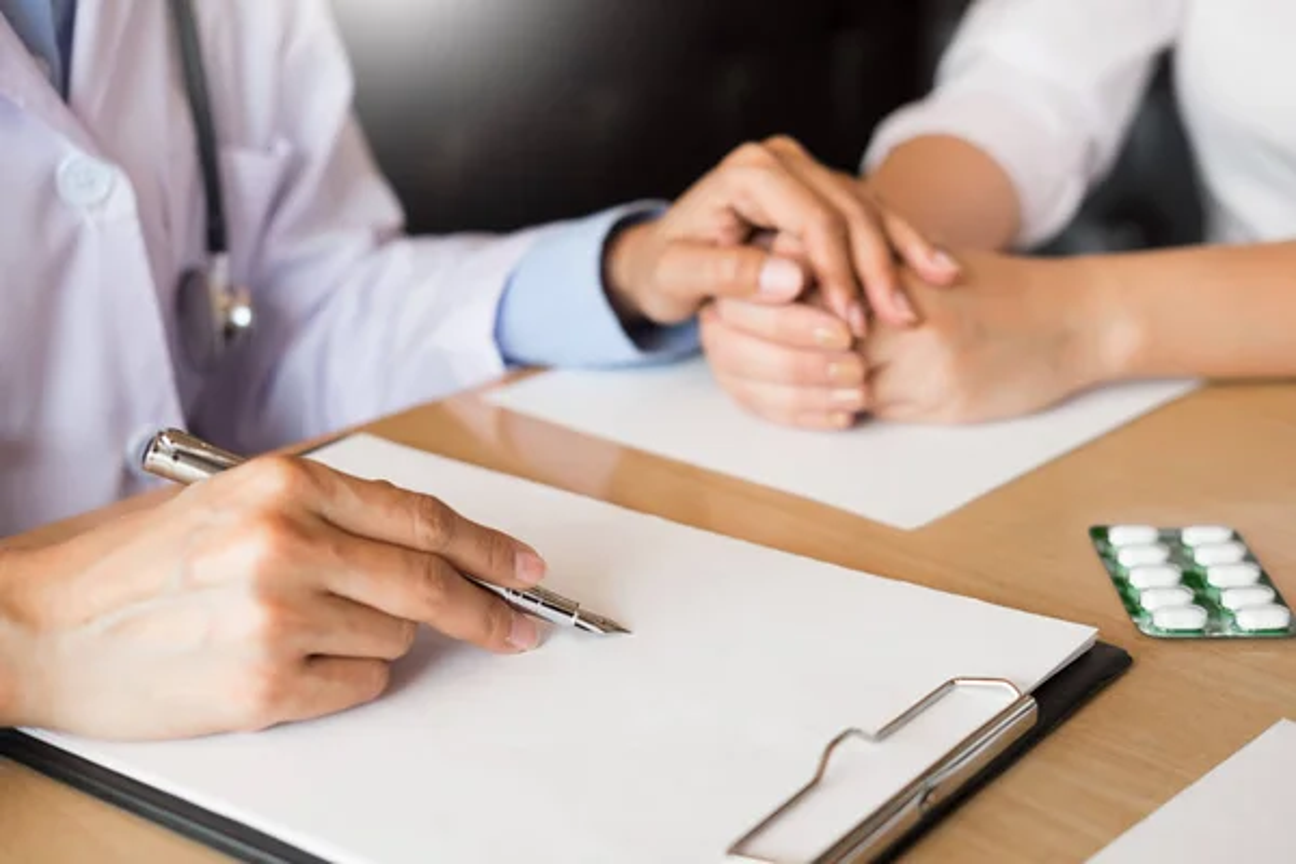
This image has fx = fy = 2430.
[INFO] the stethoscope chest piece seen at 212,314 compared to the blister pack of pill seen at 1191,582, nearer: blister pack of pill
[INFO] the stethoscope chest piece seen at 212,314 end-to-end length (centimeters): 4.5
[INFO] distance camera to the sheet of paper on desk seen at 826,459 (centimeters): 83.4
